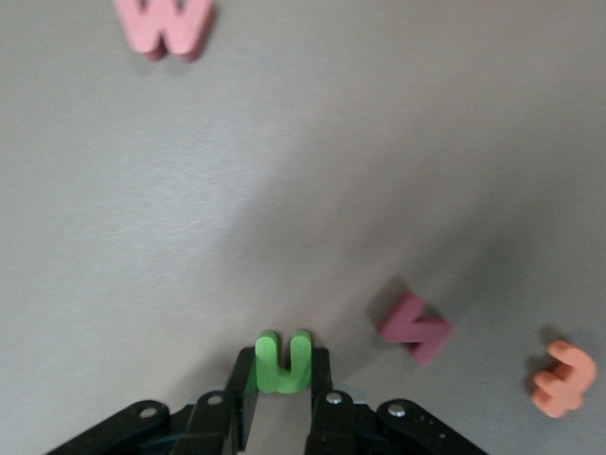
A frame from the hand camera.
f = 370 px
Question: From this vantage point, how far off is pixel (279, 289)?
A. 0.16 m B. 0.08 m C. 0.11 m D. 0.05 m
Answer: A

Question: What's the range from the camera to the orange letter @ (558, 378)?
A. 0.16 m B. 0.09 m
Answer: A

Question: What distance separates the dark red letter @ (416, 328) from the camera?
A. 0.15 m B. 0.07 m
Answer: A

